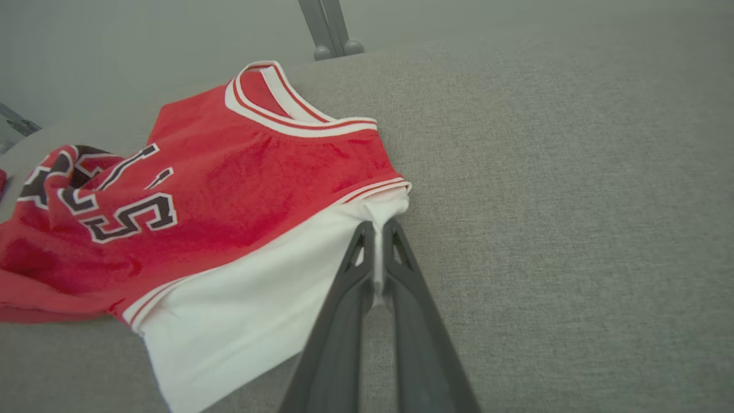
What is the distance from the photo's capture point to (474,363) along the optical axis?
0.147 meters

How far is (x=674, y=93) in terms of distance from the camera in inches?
8.27

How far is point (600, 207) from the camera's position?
0.569ft

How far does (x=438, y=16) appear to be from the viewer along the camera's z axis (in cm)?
53.3

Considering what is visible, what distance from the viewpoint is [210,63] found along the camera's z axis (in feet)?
2.097

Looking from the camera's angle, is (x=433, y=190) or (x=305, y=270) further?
(x=433, y=190)

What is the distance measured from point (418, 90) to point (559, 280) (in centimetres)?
19.2

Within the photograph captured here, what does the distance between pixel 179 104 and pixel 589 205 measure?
33.9cm

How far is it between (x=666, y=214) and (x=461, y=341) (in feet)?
0.486

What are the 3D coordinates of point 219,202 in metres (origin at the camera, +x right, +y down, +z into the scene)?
(-0.094, -0.003, 0.179)

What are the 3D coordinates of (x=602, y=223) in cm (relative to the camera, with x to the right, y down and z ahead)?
(14.3, 1.1, 16.8)

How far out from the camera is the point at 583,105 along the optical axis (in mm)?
218

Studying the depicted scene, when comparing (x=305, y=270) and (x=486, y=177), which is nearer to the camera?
(x=305, y=270)

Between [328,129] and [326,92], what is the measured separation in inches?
3.88

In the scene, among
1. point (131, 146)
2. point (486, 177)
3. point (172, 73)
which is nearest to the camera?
point (486, 177)

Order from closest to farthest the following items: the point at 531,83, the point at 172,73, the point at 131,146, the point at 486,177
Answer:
1. the point at 486,177
2. the point at 531,83
3. the point at 131,146
4. the point at 172,73

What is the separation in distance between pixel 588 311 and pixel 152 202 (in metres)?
0.254

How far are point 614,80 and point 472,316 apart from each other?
0.762ft

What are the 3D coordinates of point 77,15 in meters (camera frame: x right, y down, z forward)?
(-0.605, -0.399, 0.547)

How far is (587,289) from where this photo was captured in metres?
0.153

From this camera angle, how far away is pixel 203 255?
0.594 ft

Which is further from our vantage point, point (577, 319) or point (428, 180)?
point (428, 180)

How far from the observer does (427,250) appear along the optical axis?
179mm
